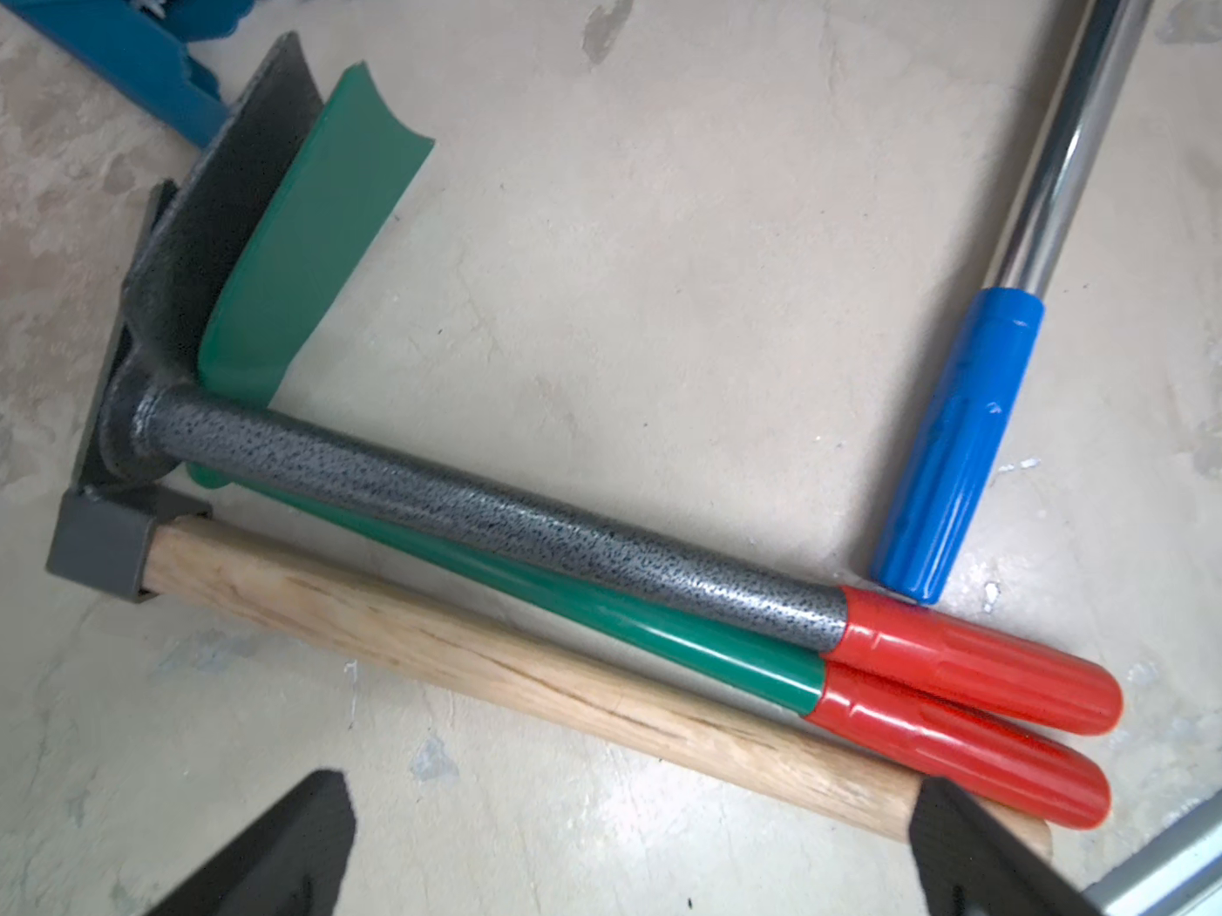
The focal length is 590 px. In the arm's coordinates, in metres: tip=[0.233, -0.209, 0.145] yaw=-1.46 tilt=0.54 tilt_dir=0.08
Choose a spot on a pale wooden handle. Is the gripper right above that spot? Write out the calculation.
Pale wooden handle: pixel (214, 566)
Where the gripper would land: (635, 652)
Offset right in the image ~ -0.141 m
Offset up in the image ~ 0.029 m
Image right, in the arm's axes = (cos(yaw), sin(yaw)) = (cos(-1.46), sin(-1.46)) = (0.111, -0.994)
Image up, in the arm's axes = (-sin(yaw), cos(yaw)) = (0.994, 0.111)
Move = offset right * image right + offset up * image up = -0.141 * (0.111, -0.994) + 0.029 * (0.994, 0.111) = (0.013, 0.143) m
New position = tip + move = (0.233, -0.209) + (0.013, 0.143) = (0.246, -0.066) m
Distance to move = sqrt(0.013**2 + 0.143**2) = 0.144 m
Lined up (within 0.02 m)? 0.144 >= 0.02, so no
